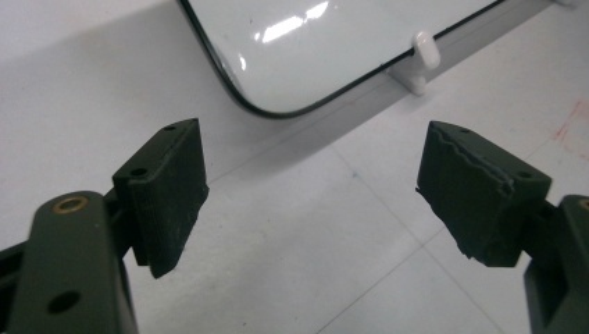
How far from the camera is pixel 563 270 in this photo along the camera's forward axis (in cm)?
6.4

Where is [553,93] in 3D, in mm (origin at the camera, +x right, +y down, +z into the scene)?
(173, -49, 200)

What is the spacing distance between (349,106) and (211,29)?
0.097 meters

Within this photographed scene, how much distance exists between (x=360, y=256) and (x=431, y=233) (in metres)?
0.039

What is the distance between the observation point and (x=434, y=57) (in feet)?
0.574

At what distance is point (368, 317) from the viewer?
13.2cm

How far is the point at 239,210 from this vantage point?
159 mm

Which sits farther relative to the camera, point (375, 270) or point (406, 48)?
point (406, 48)

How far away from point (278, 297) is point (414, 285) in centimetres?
6.3

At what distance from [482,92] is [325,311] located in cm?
17.4

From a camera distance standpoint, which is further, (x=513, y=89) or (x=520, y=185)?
(x=513, y=89)

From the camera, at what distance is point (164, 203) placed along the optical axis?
0.254 feet

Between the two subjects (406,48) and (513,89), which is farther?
(513,89)

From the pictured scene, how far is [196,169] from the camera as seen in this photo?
3.99 inches

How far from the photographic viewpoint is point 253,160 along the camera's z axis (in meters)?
0.175

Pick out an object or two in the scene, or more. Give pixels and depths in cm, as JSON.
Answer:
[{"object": "table", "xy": [292, 279], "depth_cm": 14.1}]

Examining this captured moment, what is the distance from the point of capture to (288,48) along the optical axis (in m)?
0.148

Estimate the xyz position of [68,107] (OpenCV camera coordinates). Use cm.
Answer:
(-14.9, -3.9, 19.7)
